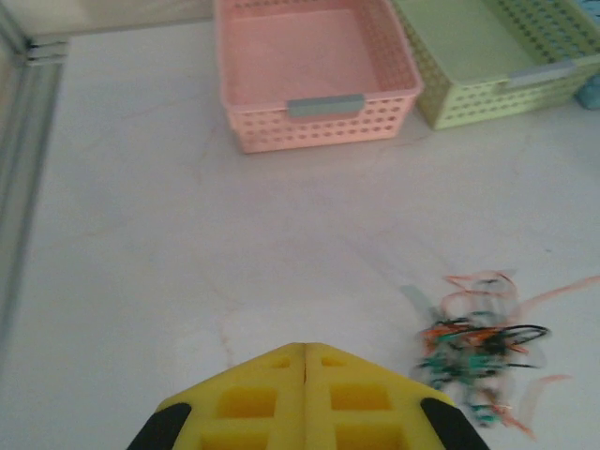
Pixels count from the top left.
Input: camera to the spot at 518,290 distance pls
[cm]
Output: 36.1 cm.
Input: Looking at this photo, what's the depth of the spot at 451,392? [cm]
Output: 31.7 cm.
Input: I'm trying to figure out if the spot at 188,353 or the spot at 186,116 is closer to the camera. Which?
Output: The spot at 188,353.
Input: Give me the range from the camera to the spot at 198,173. [cm]
Output: 42.9 cm.
Input: what depth is the spot at 9,352 at
[cm]
Output: 33.7 cm.
